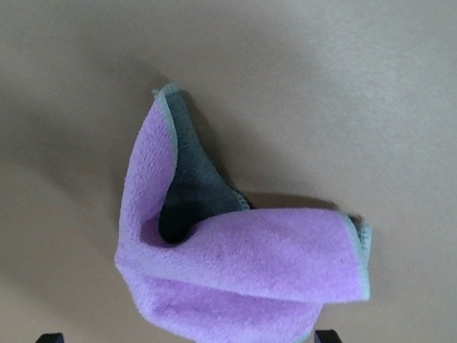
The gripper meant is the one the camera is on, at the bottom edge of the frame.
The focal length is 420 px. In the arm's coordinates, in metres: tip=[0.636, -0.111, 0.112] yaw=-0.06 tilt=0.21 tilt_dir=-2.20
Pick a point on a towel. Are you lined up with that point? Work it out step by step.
Towel: at (237, 279)
Going straight down, the gripper lands at: (208, 272)
Offset right in the image ≈ 0.014 m
Offset up in the image ≈ -0.005 m
Image right, in the arm's axes = (cos(yaw), sin(yaw)) = (cos(-0.06), sin(-0.06)) = (0.998, -0.060)
Image up, in the arm's axes = (-sin(yaw), cos(yaw)) = (0.060, 0.998)
Move = offset right × image right + offset up × image up = 0.014 × (0.998, -0.060) + (-0.005) × (0.060, 0.998) = (0.014, -0.006) m
Target = tip + move = (0.636, -0.111) + (0.014, -0.006) = (0.650, -0.117) m
Length of the move = √(0.014² + (-0.006)²) = 0.015 m
Lined up (within 0.02 m)? 0.015 < 0.02, so yes
